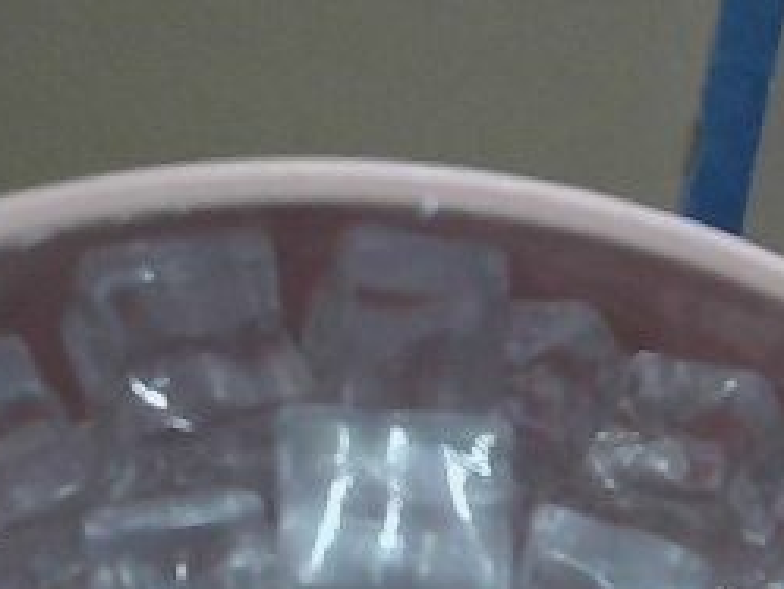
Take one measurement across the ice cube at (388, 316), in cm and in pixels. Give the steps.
Real size ≈ 2.2 cm
Endpoints: (310, 314), (506, 321)
Size in pixels = sqrt((506 - 310)^2 + (321 - 314)^2) = 196 px
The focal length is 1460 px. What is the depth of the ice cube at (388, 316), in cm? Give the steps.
Distance = focal length * real size / size in pixels = 1460 * 2.2 / 196 = 16.4 cm
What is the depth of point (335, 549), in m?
0.156
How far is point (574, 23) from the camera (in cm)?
21.7
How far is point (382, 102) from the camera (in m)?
0.217
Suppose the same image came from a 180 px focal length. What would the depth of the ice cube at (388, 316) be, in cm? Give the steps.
Distance = focal length * real size / size in pixels = 180 * 2.2 / 196 = 2.0 cm
